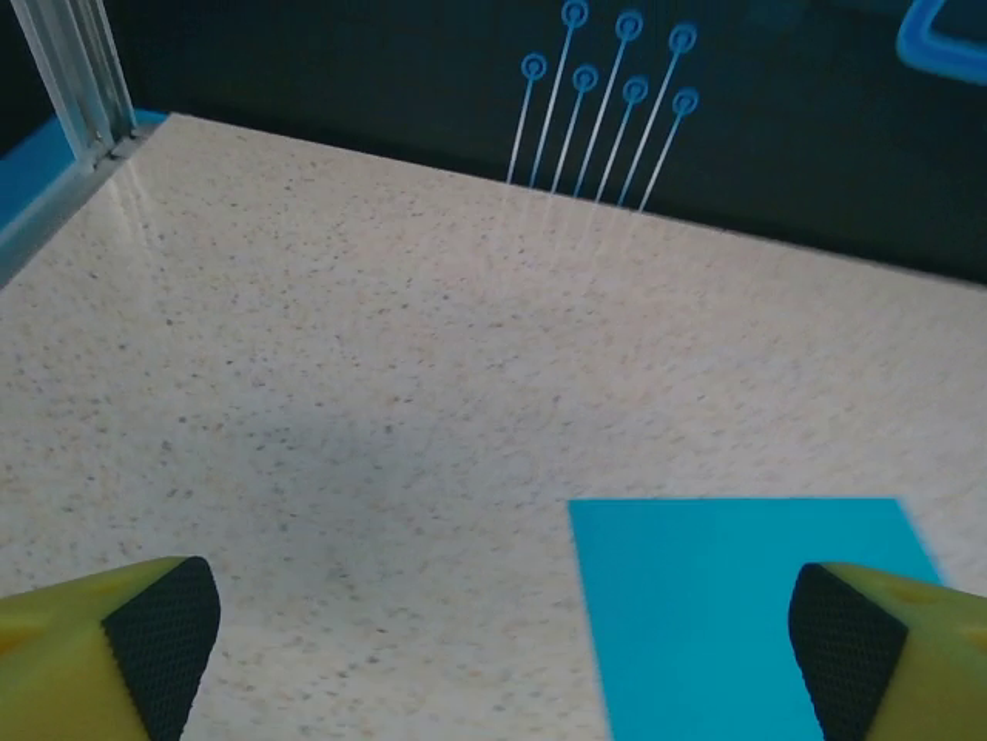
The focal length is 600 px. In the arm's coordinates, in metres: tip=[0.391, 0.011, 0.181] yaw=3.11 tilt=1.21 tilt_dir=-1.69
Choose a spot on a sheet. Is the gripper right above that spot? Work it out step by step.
Sheet: at (725, 593)
Where the gripper would land: below the image
Offset right in the image ~ 0.143 m
Offset up in the image ~ 0.074 m
Image right, in the arm's axes = (cos(yaw), sin(yaw)) = (cos(3.11), sin(3.11)) = (-1.000, 0.032)
Image up, in the arm's axes = (-sin(yaw), cos(yaw)) = (-0.032, -1.000)
Move = offset right * image right + offset up * image up = 0.143 * (-1.000, 0.032) + 0.074 * (-0.032, -1.000) = (-0.145, -0.069) m
Target = tip + move = (0.391, 0.011) + (-0.145, -0.069) = (0.246, -0.058) m
Length of the move = sqrt((-0.145)**2 + (-0.069)**2) = 0.161 m
Lined up (within 0.02 m)? 0.161 >= 0.02, so no
